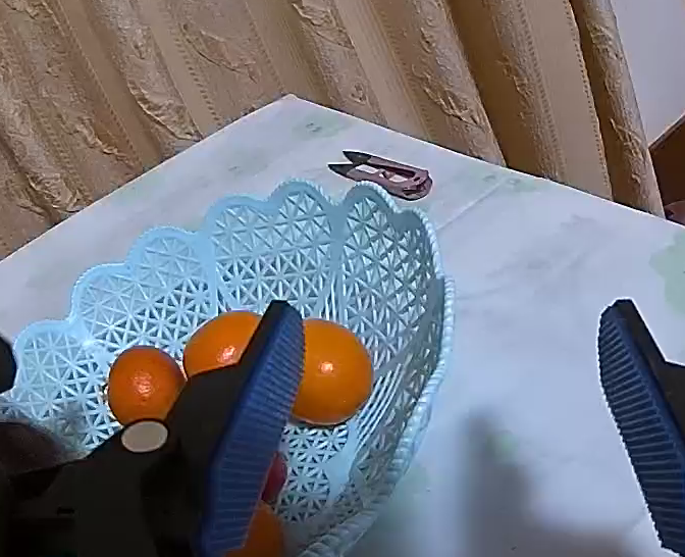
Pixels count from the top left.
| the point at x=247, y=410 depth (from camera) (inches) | 3.7 |
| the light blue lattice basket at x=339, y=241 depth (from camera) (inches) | 10.2 |
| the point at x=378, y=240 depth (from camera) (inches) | 9.4 |
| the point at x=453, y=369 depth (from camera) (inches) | 8.9 |
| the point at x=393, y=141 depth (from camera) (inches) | 15.9 |
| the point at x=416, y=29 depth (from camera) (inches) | 31.1 |
